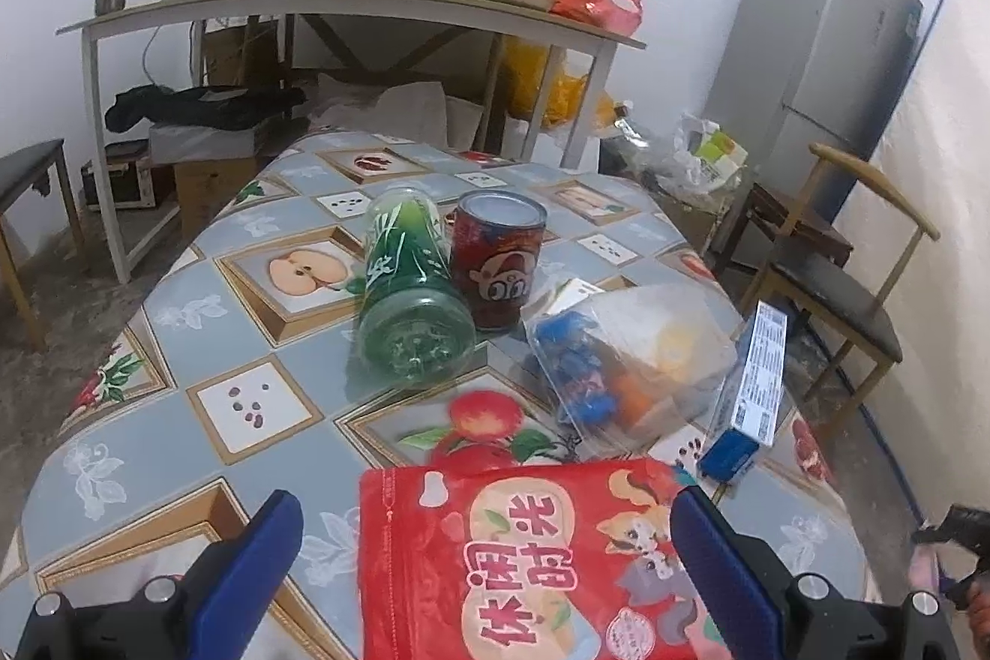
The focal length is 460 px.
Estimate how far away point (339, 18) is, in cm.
128.4
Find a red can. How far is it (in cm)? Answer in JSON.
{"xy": [499, 226], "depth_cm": 29.2}
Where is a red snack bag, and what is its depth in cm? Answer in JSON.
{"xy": [524, 592], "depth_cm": 19.6}
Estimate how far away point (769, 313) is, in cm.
38.3
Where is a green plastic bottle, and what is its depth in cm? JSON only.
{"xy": [416, 334], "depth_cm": 26.7}
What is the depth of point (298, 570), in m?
0.194
